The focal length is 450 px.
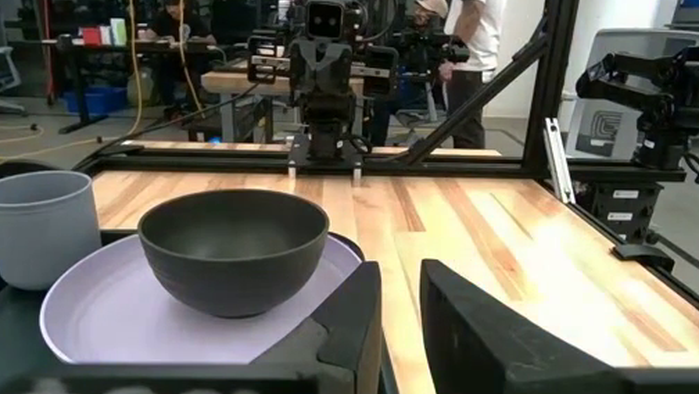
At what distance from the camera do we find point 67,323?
35.0 cm

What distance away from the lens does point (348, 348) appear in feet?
0.209

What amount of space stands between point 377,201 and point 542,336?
0.597 meters

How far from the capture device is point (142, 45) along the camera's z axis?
146.30 inches

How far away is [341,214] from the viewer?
2.018 ft

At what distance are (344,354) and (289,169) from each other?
70.3 centimetres

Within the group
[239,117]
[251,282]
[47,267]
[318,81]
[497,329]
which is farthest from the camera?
[239,117]

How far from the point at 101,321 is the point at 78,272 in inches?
1.97

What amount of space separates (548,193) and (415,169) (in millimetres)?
221

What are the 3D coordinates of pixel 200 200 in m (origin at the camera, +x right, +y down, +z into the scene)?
(-0.137, 0.003, 0.418)

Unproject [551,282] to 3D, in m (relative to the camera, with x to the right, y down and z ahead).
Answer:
(0.213, 0.090, 0.464)

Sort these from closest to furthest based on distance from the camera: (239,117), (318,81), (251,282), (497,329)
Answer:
(497,329)
(251,282)
(318,81)
(239,117)

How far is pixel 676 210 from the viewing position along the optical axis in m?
2.973

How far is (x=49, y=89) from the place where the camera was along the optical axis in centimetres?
411.0

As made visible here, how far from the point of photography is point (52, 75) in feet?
13.287

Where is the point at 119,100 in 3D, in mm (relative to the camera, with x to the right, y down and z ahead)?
(-2059, -866, 4094)

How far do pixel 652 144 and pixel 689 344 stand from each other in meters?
0.591

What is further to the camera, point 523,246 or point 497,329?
point 523,246

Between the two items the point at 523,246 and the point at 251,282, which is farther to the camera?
the point at 523,246

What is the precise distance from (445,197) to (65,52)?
4.037 meters

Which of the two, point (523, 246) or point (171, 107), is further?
point (171, 107)

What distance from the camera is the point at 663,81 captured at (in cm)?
79.8

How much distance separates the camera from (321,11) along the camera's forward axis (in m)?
0.558
